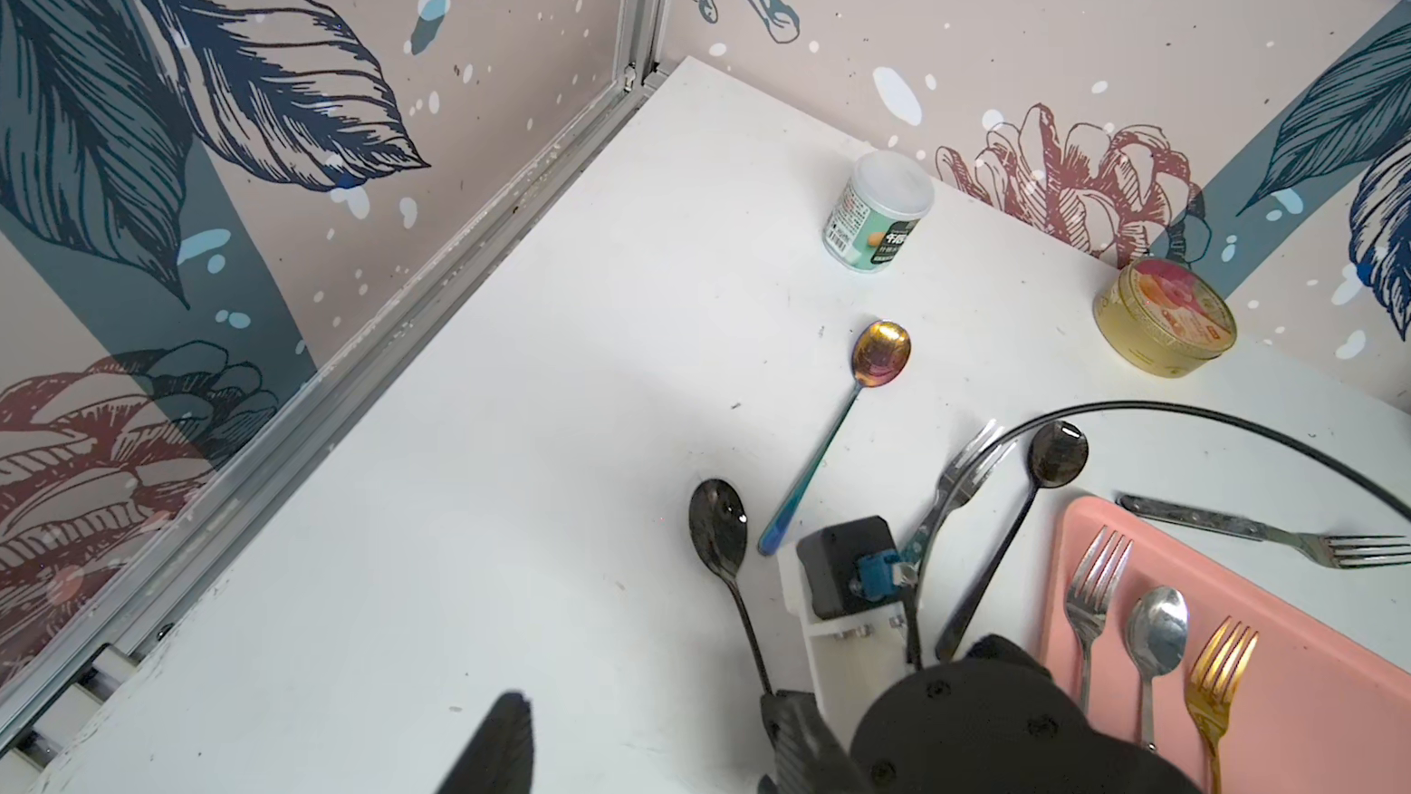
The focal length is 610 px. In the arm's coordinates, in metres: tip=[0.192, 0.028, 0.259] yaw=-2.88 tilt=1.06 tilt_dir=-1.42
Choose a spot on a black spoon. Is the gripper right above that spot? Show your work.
Black spoon: at (716, 507)
Going straight down, the gripper lands at: (562, 777)
Offset right in the image ≈ 0.080 m
Offset up in the image ≈ 0.130 m
Image right, in the arm's axes = (cos(yaw), sin(yaw)) = (cos(-2.88), sin(-2.88)) = (-0.966, -0.259)
Image up, in the arm's axes = (-sin(yaw), cos(yaw)) = (0.259, -0.966)
Move = offset right · image right + offset up · image up = 0.080 · (-0.966, -0.259) + 0.130 · (0.259, -0.966) = (-0.044, -0.146) m
Goal = tip + move = (0.192, 0.028) + (-0.044, -0.146) = (0.148, -0.118) m
Distance to move = √((-0.044)² + (-0.146)²) = 0.152 m
Lined up (within 0.02 m)? 0.152 ≥ 0.02, so no
